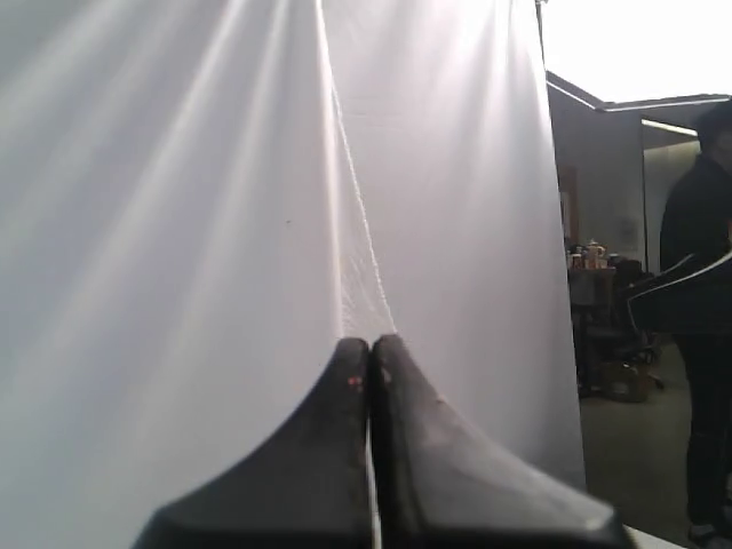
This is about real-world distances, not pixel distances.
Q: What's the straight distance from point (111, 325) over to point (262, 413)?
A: about 0.228 m
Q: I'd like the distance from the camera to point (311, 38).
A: about 0.788 m
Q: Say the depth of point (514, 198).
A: about 1.051 m
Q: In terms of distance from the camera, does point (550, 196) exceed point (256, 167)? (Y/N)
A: Y
